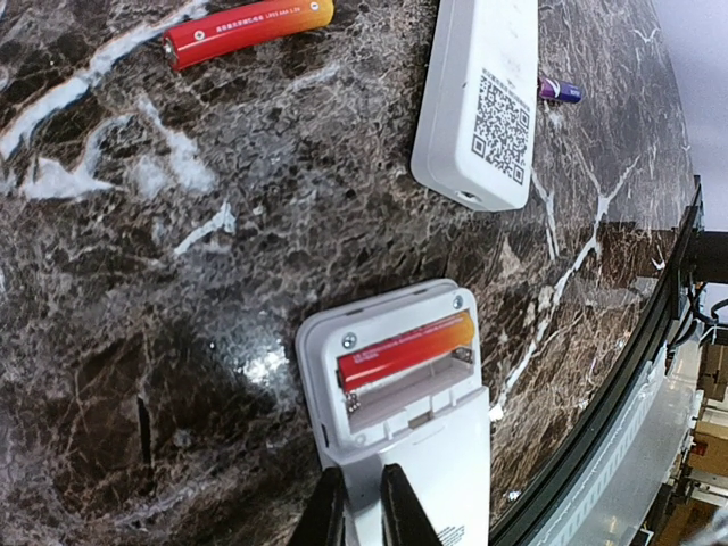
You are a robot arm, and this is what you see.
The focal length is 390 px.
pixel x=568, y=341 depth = 18 centimeters
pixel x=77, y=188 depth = 7 centimeters
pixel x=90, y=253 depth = 7 centimeters
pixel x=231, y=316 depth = 9 centimeters
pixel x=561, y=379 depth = 18 centimeters
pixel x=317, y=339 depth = 9 centimeters
